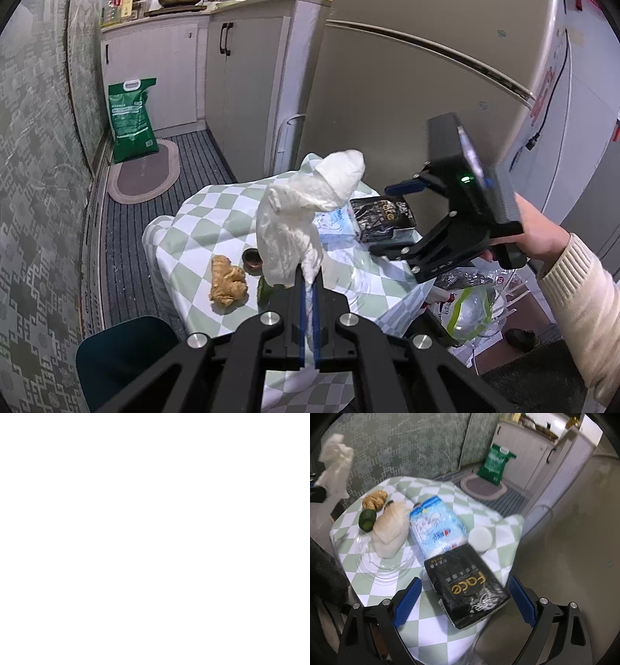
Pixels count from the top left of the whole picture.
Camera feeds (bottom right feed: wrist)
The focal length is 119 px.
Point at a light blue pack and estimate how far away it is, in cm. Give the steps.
Position in the image: (436, 529)
Edge pixels: (414, 540), (456, 515)
Apparent size = √((456 − 414)² + (540 − 515)²) = 49 px
Physical size ≈ 5.7 cm
Depth = focal length × physical size ÷ apparent size = 119 × 5.7 ÷ 49 = 13.8 cm
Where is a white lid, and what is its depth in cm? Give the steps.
Position in the image: (480, 537)
Edge pixels: (471, 529), (489, 547)
Apparent size = √((489 − 471)² + (547 − 529)²) = 25 px
Physical size ≈ 3.0 cm
Depth = focal length × physical size ÷ apparent size = 119 × 3.0 ÷ 25 = 14.3 cm
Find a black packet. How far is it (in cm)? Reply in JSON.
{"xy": [467, 587], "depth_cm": 9.5}
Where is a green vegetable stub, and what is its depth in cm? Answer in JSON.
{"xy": [367, 522], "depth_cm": 12.2}
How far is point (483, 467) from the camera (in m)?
1.048
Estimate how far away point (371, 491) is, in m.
0.160
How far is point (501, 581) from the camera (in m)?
0.122
